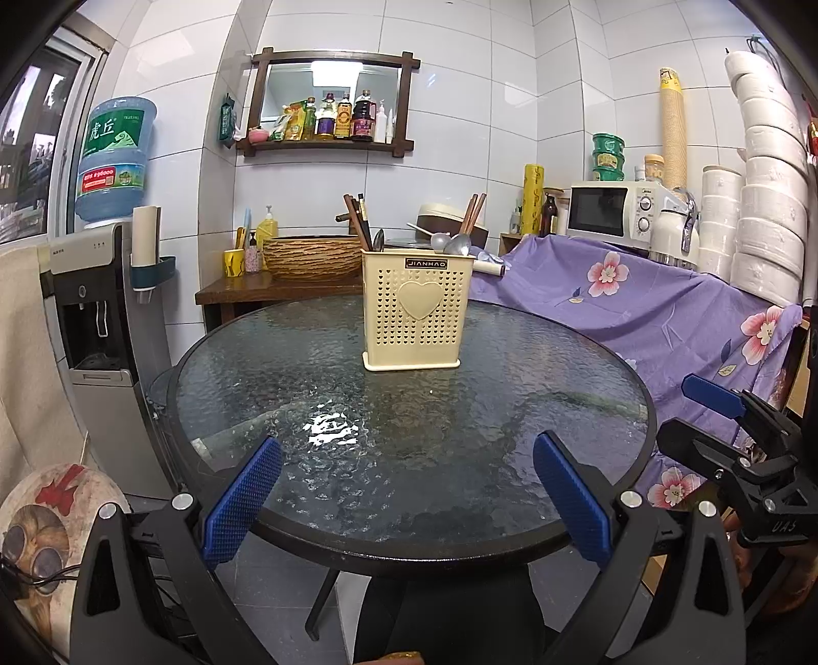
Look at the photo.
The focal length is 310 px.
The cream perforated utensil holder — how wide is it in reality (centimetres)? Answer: 13.2
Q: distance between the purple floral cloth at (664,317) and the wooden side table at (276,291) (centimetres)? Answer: 110.8
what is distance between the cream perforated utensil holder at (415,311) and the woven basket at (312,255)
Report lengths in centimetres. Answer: 64.1
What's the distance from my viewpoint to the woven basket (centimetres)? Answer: 90.8
